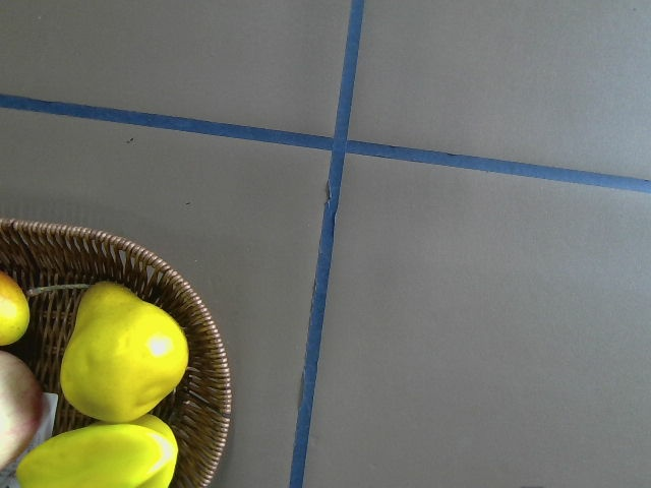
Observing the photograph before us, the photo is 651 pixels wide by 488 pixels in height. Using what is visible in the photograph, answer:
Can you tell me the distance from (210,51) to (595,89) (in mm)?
303

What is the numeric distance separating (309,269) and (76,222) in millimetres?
179

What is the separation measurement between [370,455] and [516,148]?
0.864ft

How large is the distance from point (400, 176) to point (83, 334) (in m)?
0.24

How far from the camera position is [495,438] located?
365 millimetres

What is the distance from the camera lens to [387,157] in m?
0.36

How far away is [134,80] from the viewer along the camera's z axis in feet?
1.18

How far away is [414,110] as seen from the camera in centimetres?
36.6

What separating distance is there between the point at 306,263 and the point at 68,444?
0.639ft

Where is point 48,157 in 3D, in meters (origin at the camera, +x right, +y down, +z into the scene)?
(-0.211, -0.065, 0.355)

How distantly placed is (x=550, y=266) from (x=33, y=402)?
1.260 ft

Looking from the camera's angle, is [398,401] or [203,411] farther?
[398,401]

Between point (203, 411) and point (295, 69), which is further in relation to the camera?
point (295, 69)

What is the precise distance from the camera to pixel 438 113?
0.37m

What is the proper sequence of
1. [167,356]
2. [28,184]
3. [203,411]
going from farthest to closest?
1. [28,184]
2. [203,411]
3. [167,356]

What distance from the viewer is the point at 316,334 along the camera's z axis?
36.1cm

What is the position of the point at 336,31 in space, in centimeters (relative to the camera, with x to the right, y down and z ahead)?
(0.7, -16.4, 36.5)

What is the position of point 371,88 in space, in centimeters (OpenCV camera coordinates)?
(3.5, -11.9, 36.5)

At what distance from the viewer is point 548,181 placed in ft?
1.21

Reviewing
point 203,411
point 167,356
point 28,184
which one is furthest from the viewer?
point 28,184

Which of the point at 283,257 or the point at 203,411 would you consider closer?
the point at 203,411

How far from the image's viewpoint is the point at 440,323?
364mm

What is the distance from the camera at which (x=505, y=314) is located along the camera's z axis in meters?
0.37
